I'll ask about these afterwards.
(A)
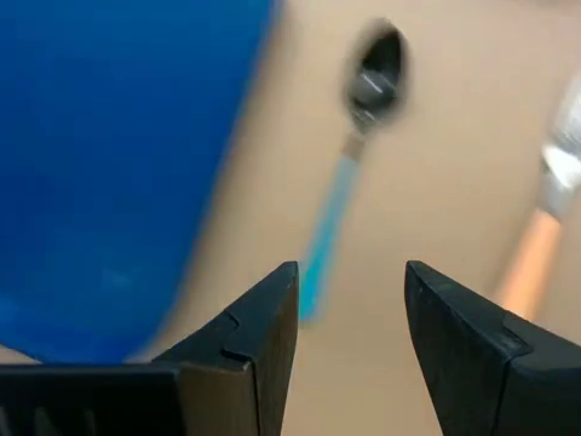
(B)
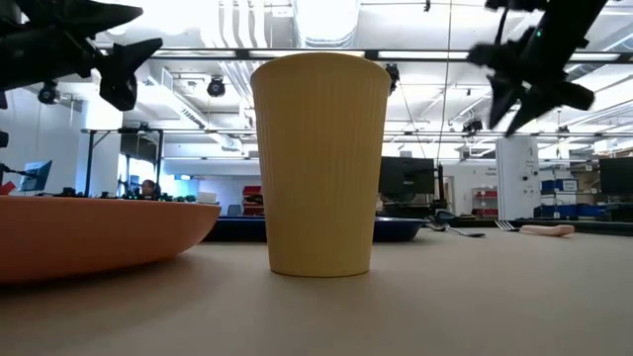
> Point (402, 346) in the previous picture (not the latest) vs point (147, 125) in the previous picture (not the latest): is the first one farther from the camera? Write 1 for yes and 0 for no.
0
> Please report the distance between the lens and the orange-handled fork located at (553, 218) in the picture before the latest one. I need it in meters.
Roughly 0.251 m from the viewpoint.
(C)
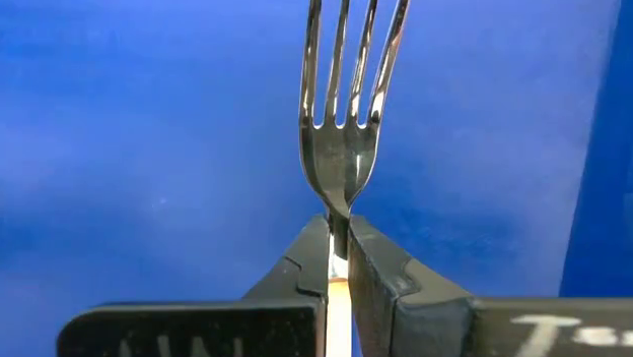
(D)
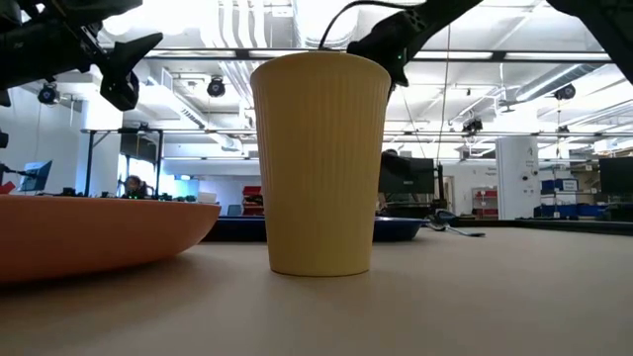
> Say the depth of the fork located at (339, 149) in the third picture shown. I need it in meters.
It's about 0.112 m away.
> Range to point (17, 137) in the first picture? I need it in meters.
Roughly 0.359 m.
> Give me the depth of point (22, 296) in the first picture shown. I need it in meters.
Roughly 0.330 m from the viewpoint.
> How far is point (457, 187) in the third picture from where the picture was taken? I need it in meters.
It's roughly 0.156 m from the lens.
